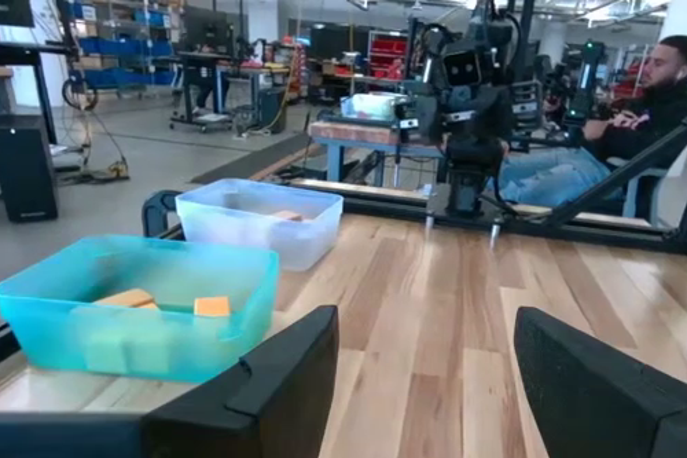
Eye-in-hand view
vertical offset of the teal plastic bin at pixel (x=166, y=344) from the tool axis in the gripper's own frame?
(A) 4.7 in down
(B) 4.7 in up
A

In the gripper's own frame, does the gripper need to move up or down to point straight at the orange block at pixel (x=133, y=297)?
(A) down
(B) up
A

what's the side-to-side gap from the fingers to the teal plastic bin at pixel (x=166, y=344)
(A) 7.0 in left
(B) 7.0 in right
A

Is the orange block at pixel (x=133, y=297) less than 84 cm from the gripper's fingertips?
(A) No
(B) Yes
B

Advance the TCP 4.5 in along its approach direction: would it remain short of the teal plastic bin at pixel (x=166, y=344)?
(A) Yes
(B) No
A

